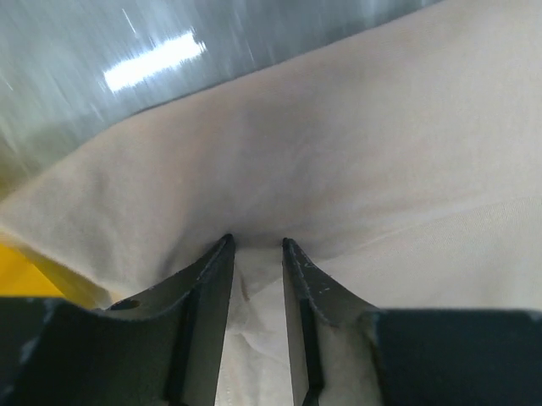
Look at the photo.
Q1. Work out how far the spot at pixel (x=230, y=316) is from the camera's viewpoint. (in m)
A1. 0.170 m

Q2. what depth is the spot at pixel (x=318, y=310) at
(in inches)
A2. 2.7 in

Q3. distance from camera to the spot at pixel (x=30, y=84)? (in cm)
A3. 11.5 cm

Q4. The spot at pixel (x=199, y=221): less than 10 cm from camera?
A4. no

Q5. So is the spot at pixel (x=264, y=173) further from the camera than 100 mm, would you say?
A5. yes

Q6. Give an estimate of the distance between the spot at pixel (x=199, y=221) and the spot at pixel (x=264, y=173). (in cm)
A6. 3.6 cm

